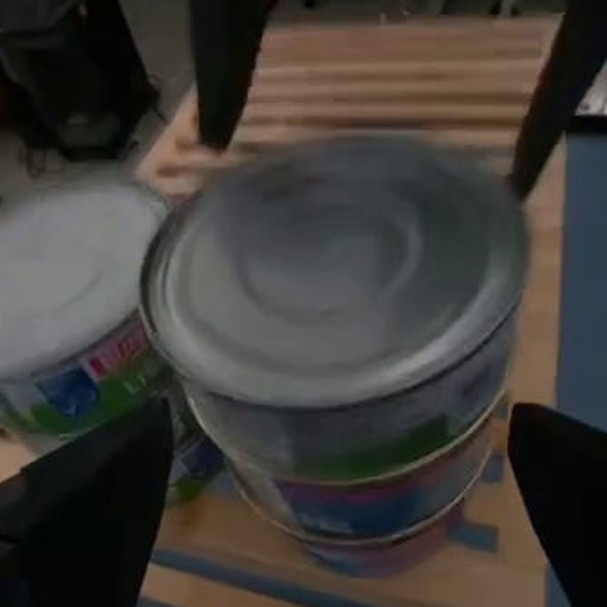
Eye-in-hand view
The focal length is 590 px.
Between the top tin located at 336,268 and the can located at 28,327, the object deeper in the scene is the can.
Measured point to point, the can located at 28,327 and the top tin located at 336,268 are 8.9cm apart.
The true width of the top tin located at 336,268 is 7.8cm.
